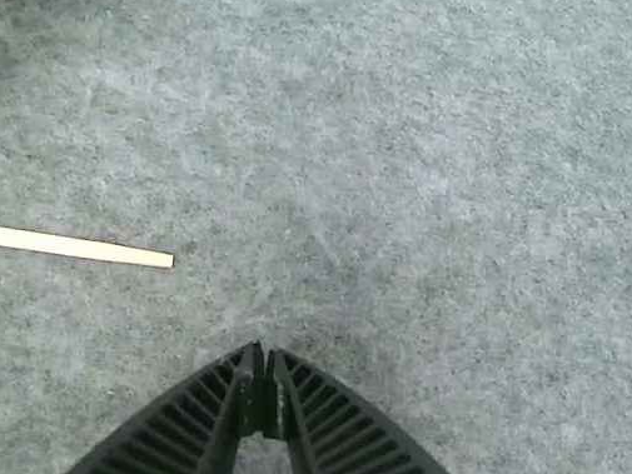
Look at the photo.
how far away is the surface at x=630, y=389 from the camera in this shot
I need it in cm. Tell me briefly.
Somewhere near 23.1 centimeters.
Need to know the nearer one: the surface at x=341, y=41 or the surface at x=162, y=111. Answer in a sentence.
That would be the surface at x=162, y=111.
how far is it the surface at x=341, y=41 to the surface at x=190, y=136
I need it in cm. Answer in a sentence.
I get 9.0 centimeters.
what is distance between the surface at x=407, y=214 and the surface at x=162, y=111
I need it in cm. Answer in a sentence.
I get 10.3 centimeters.
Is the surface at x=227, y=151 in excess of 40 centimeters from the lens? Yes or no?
no
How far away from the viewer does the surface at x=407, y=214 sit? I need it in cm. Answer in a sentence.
That's 22.9 centimeters.
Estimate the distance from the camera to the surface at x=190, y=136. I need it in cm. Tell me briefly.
Estimated at 20.7 centimeters.
